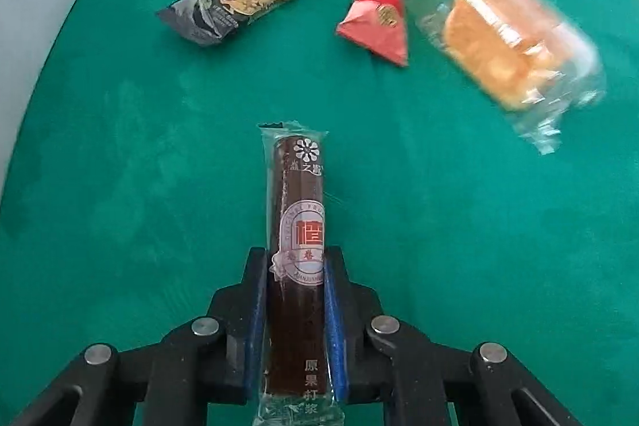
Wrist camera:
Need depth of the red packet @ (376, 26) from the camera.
17.6 cm
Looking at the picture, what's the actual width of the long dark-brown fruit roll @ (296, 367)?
1.5 cm
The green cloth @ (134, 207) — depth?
13.6 cm
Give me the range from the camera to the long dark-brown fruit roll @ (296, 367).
8.8 cm
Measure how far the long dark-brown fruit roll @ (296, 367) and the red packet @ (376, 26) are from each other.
16.4 cm
